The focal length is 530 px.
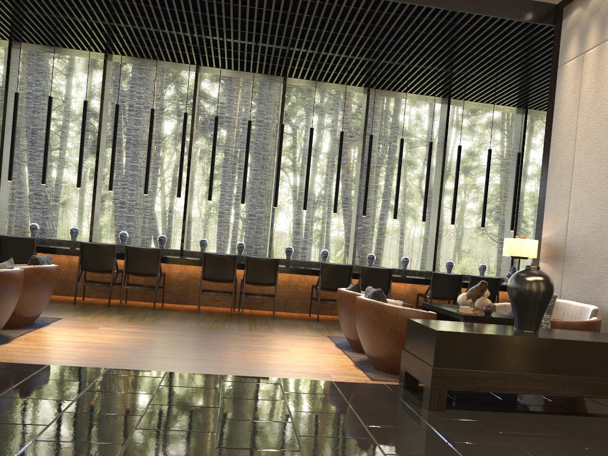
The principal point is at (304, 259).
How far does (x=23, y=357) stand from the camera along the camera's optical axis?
383 centimetres

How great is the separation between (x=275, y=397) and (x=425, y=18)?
17.1 ft

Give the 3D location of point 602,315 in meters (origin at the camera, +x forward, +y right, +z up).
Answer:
(5.12, 2.91, -0.55)

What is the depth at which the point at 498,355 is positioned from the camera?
3.43m

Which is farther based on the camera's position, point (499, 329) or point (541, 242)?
point (541, 242)

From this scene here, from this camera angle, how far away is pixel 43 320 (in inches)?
213

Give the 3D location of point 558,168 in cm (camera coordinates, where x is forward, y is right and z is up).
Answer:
(605, 293, 104)

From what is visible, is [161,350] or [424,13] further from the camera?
[424,13]

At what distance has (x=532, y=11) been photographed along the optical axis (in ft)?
20.6

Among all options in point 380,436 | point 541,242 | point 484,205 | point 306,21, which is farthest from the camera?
point 484,205

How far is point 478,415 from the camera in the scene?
3.36 metres

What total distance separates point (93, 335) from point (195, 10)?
456 cm

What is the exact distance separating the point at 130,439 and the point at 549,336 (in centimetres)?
272

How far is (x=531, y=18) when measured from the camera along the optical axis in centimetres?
629

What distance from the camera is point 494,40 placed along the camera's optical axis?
703cm

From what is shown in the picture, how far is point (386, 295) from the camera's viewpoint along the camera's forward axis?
759 centimetres

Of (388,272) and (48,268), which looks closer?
(48,268)

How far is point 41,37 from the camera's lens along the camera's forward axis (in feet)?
27.0

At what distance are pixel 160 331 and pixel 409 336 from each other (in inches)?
107

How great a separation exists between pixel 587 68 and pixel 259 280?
4626 mm

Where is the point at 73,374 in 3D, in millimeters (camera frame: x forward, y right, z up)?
(3459, -1518, -762)

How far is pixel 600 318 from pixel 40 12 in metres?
7.94

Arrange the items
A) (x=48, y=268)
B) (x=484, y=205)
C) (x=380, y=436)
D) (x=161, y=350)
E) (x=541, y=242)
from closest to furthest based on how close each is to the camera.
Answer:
(x=380, y=436) < (x=161, y=350) < (x=48, y=268) < (x=541, y=242) < (x=484, y=205)
